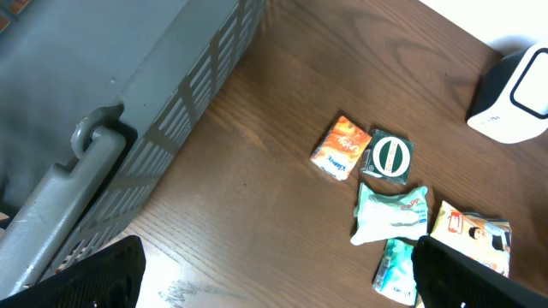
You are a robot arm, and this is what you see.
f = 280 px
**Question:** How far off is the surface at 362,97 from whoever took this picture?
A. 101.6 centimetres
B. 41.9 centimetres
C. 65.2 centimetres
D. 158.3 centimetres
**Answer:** B

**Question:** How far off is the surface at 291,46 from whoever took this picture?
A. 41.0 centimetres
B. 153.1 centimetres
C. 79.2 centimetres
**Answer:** A

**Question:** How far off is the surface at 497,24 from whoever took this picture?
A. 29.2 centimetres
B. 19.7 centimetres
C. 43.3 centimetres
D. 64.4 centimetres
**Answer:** C

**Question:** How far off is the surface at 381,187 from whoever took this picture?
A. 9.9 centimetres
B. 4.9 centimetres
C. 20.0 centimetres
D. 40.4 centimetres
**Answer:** D

